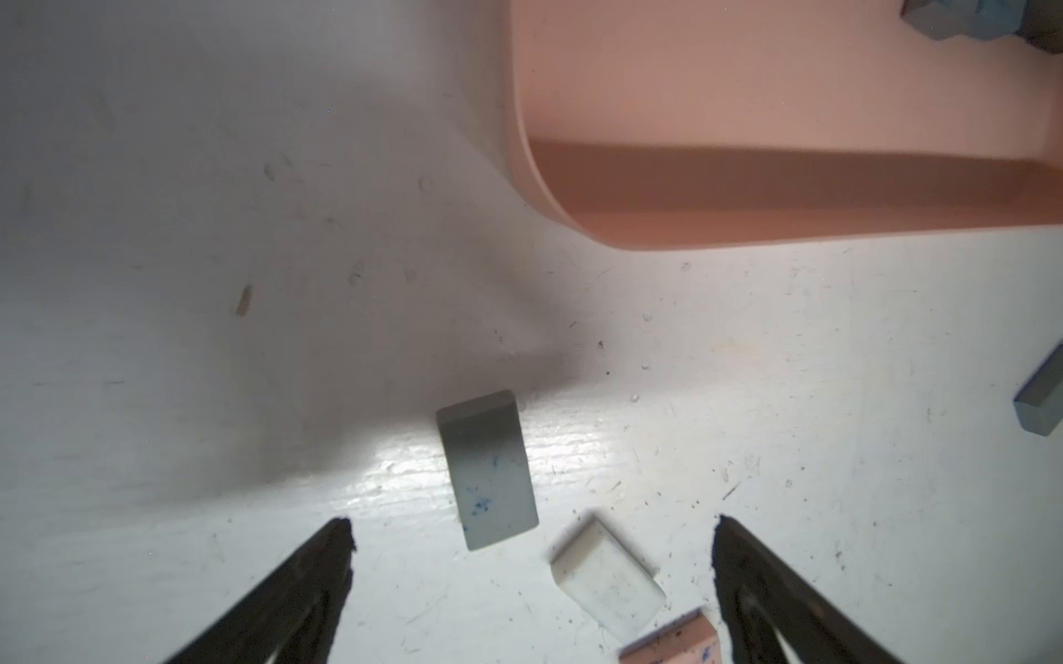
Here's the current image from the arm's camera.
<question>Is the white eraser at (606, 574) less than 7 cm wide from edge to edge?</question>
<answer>yes</answer>
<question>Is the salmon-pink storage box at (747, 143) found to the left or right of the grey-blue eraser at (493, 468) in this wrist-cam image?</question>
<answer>right</answer>
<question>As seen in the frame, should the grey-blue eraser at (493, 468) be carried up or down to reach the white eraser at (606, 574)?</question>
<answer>down</answer>
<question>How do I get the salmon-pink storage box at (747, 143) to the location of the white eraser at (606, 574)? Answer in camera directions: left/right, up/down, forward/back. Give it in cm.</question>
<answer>4.6 left, then 14.4 down, then 1.1 forward</answer>
